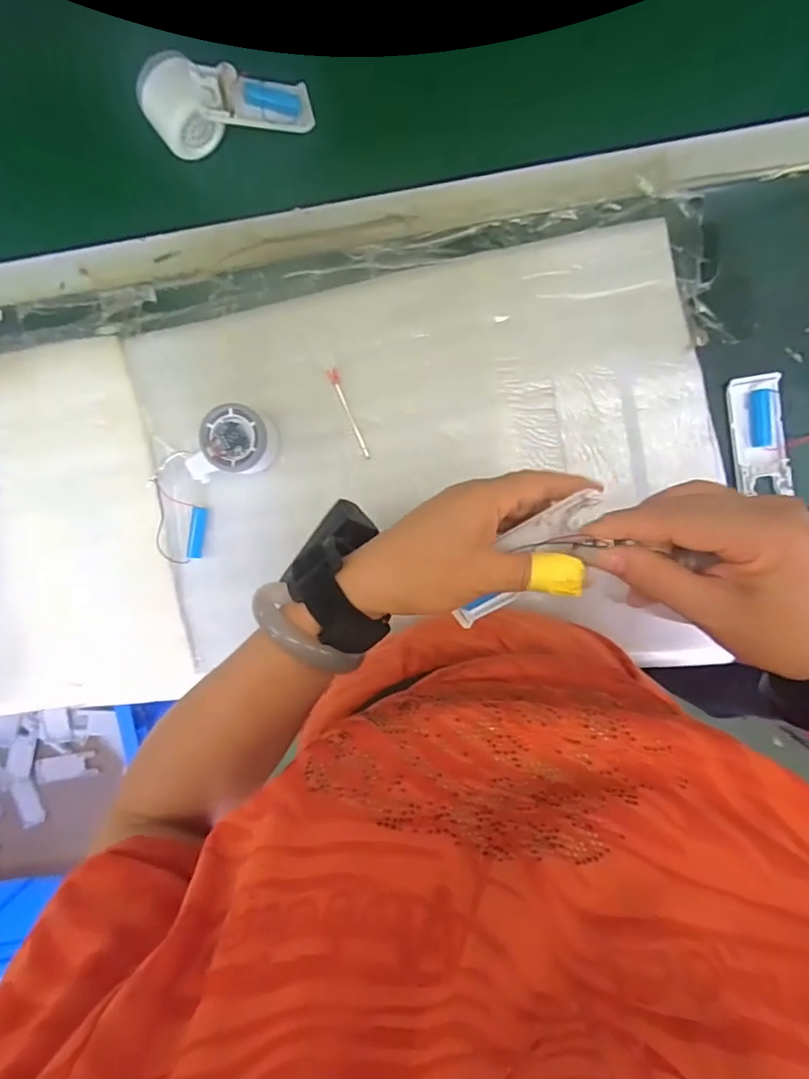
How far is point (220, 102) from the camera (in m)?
0.447
